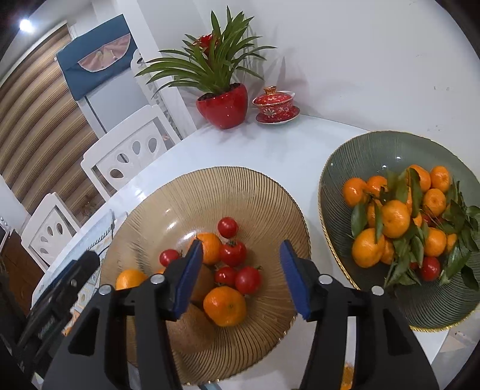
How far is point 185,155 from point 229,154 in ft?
0.49

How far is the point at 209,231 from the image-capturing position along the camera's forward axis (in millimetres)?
266

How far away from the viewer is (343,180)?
203mm

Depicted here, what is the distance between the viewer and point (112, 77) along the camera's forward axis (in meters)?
0.68

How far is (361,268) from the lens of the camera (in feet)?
0.48

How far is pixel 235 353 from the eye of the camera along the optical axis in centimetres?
12.3

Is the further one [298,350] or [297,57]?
[297,57]

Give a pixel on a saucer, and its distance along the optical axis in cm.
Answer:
(278, 119), 41.8 cm

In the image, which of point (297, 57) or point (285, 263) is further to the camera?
point (297, 57)

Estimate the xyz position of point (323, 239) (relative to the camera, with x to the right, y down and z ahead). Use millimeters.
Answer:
(104, 52, 212)

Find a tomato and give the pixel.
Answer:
[429, 268]

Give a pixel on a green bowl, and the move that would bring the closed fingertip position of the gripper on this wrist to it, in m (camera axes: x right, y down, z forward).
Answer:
(375, 155), offset (0.188, -0.095, 0.075)

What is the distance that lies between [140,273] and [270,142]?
0.36 m

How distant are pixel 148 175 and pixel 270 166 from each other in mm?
363

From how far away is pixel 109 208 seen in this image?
1.457 ft

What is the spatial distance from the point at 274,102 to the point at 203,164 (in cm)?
22.3

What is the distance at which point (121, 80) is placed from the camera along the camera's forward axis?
71.5 cm

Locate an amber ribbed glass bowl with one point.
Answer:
(210,186)

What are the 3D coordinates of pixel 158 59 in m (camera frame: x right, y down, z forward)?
(-0.197, -0.334, 0.321)

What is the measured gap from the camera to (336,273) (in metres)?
0.18

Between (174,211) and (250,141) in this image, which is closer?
(174,211)

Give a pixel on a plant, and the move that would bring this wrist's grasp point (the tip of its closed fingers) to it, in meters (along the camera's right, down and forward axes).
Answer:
(223, 105), offset (-0.044, -0.283, 0.320)
